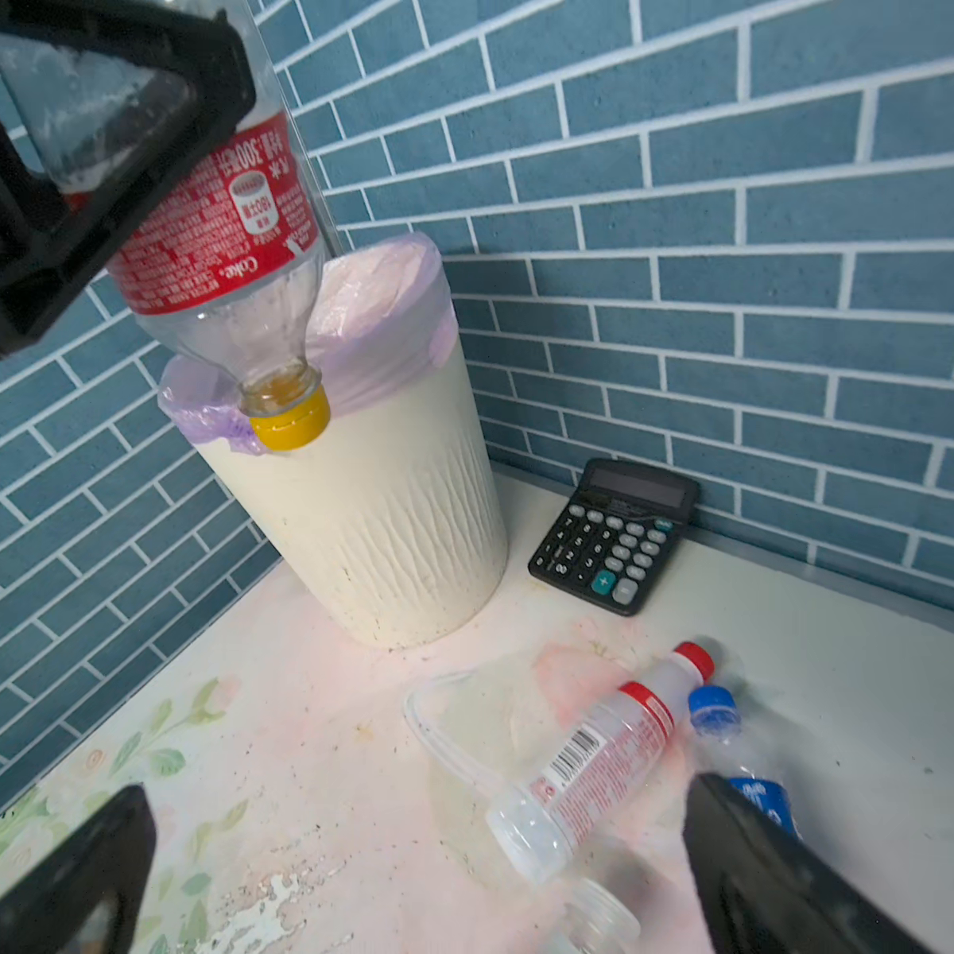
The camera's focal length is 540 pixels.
Can you tell how far the blue-capped bottle is from the camera, in centimeters? A rough figure will do. Tell me briefly. Answer: It's roughly 38 centimeters from the lens.
Should the TCP slide left or right to align with the blue-capped bottle? Tell me briefly. Answer: From what I can see, right.
